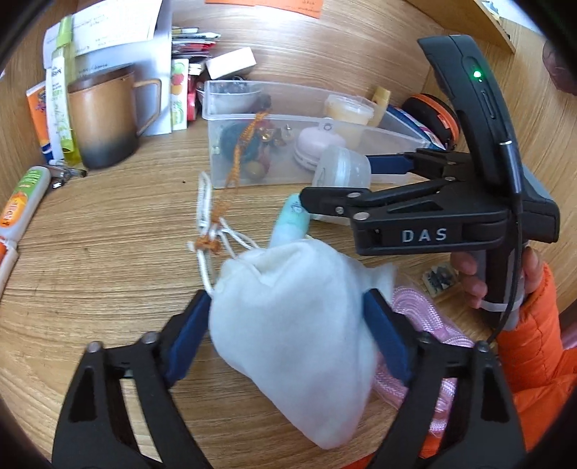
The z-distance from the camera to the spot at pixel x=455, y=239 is 0.076 m.
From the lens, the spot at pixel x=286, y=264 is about 0.098 m away.
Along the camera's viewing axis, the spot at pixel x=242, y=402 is 0.092 m out.
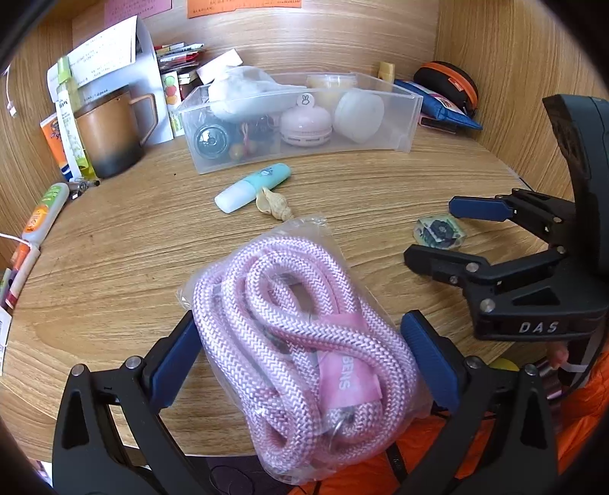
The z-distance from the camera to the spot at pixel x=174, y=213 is 0.178 m.
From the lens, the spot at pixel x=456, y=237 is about 0.145 m away.
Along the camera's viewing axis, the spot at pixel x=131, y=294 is 0.124 m out.
